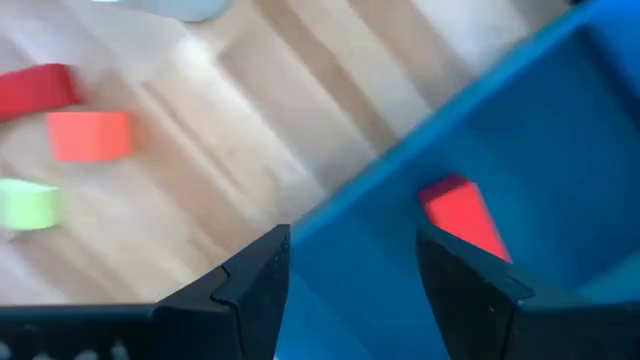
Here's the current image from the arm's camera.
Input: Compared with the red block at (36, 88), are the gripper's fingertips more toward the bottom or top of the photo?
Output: Bottom.
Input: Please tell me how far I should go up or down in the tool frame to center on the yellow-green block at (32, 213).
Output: 4.5 centimeters down.
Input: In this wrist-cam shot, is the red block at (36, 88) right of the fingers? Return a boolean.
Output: False
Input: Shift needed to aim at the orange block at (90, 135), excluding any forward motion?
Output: 15.3 centimeters left and 1.4 centimeters up.
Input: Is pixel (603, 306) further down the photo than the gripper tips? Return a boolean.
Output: True.
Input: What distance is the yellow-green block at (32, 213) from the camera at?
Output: Approx. 22.6 centimeters.
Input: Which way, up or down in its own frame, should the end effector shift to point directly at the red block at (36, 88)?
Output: Up.
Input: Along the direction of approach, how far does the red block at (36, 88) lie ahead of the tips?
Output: Approx. 11.6 centimeters.
